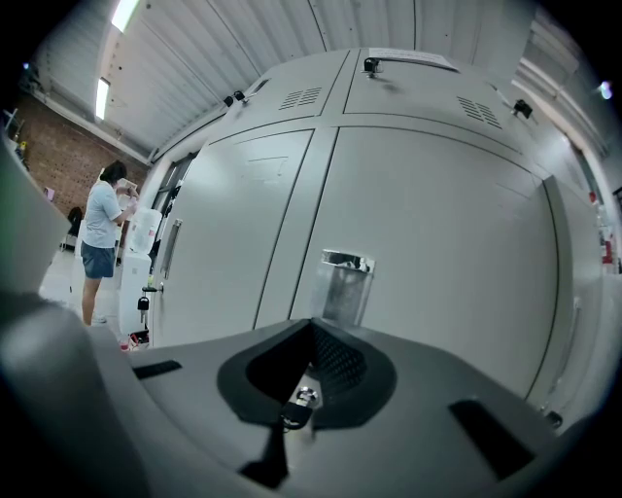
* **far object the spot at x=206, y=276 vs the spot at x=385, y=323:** the spot at x=206, y=276
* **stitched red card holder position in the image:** not in frame
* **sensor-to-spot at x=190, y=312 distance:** 15.3cm
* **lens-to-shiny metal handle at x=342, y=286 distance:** 10.6cm
